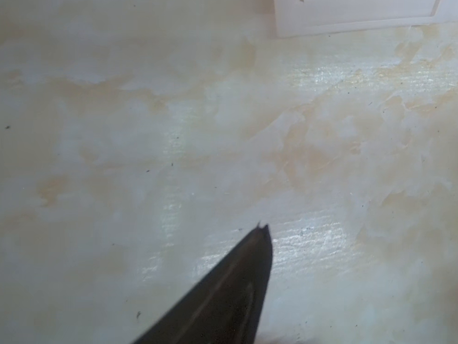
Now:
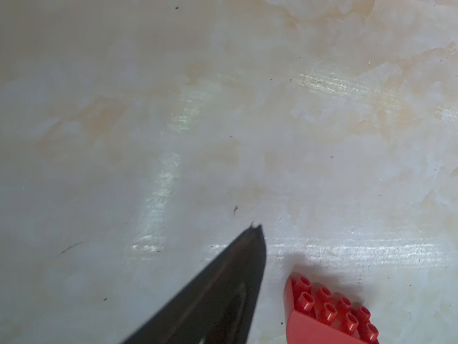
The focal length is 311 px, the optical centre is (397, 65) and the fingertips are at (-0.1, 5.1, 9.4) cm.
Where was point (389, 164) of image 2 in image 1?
[308, 216]
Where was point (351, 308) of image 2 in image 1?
out of view
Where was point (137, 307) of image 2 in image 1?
out of view
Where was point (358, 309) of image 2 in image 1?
out of view
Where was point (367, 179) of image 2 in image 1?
[286, 239]
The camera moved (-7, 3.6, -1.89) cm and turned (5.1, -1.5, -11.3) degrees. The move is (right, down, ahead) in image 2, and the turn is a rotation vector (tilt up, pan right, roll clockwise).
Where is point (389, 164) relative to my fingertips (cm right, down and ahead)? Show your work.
Same point in image 1: (308, 216)
Lens distortion: small
Without the rotation = (308, 216) rotated by (-5.1, 1.5, 11.3) degrees = (281, 229)
Disparity in x = 281 - 389 = -108 px
Pixels from centre = 281 - 397 = -116 px
Depth = (focal length * move right - pixels from centre * move ahead) / disparity = (311 * (-7) - (-116) * (-1.89)) / (-108) = (-2177 - 219.24) / (-108) = -2396.24 / (-108) = 22.2 cm
Right of the camera ~ -0.6 cm
Down from the camera ~ 6.6 cm
Offset = (right, down, depth) - fingertips = (-0.6, 6.6, 22.2) - (-0.1, 5.1, 9.4) = (-0.5, 1.5, 12.8) cm
Between the fingers? no
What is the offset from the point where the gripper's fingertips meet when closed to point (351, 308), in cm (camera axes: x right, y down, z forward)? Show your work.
Same point in image 1: out of view, so can't triangulate
Depth by eye ~ 20.5 cm
Right of the camera ~ -3.0 cm
Down from the camera ~ 15.0 cm
Offset = (right, down, depth) - fingertips = (-3.0, 15.0, 20.5) - (-0.1, 5.1, 9.4) = (-2.9, 9.9, 11.1) cm
Between the fingers? no
